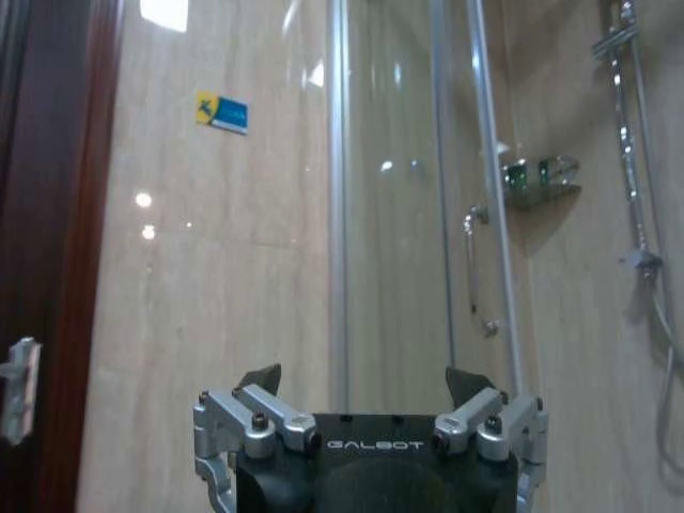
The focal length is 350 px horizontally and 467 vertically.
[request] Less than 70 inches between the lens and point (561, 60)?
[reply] Yes
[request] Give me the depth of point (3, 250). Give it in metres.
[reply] 0.687 metres from the camera.
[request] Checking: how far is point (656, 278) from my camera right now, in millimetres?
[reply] 983 millimetres from the camera.
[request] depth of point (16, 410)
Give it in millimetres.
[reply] Estimated at 652 millimetres.
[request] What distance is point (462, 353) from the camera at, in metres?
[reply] 0.556 metres.
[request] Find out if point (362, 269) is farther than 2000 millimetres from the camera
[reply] No
